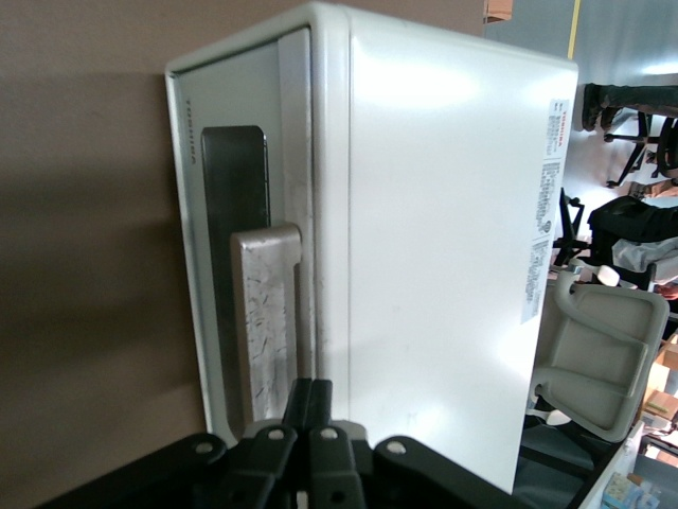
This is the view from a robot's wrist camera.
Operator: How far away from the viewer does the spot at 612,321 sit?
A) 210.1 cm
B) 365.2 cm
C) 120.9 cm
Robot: C
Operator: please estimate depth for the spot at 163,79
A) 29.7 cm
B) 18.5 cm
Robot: A
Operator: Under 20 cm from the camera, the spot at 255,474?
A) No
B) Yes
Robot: B
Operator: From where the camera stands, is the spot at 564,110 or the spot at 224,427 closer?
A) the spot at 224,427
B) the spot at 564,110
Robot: B
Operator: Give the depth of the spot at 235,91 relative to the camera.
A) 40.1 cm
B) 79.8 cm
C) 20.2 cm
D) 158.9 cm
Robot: C
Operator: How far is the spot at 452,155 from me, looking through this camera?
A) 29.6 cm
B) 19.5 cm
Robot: B
